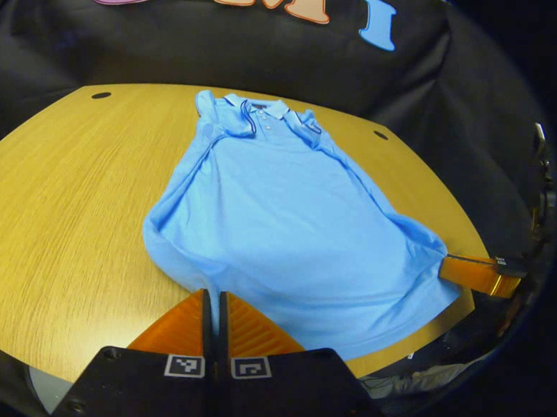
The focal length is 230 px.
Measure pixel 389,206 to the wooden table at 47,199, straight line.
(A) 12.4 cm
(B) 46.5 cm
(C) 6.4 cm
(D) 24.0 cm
B
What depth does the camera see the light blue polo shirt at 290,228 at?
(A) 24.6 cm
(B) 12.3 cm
A
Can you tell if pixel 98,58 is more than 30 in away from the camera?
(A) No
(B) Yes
A
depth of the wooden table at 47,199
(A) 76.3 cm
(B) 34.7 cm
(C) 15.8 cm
C
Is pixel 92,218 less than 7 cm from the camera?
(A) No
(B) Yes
A
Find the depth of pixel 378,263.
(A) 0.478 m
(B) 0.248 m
B
